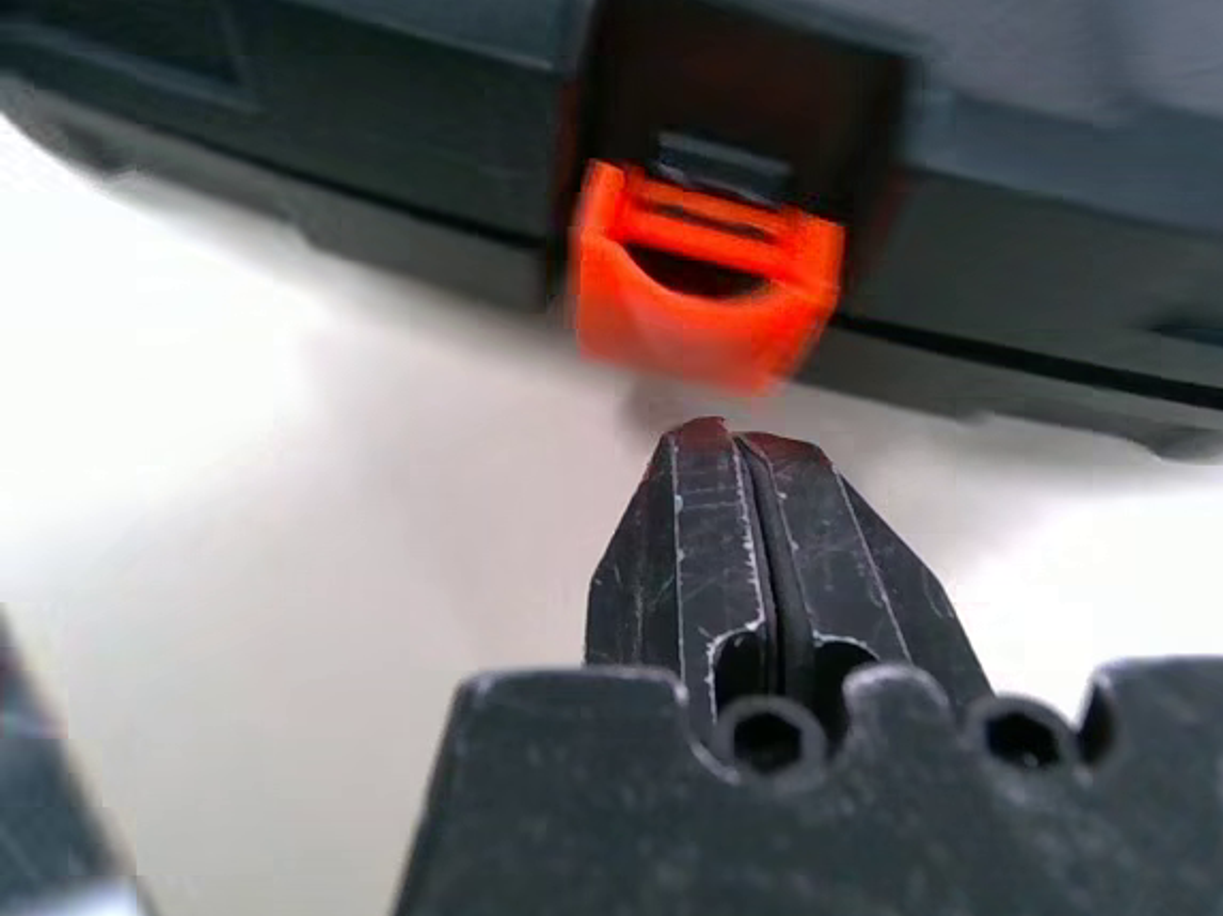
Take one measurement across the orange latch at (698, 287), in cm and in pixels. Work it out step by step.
Physical size ~ 2.4 cm
Endpoints: (675, 379), (723, 193)
Apparent size = sqrt((723 - 675)**2 + (379 - 193)**2) = 192 px
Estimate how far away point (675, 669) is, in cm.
5.9
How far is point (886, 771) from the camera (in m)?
0.05
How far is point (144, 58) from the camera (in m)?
0.10
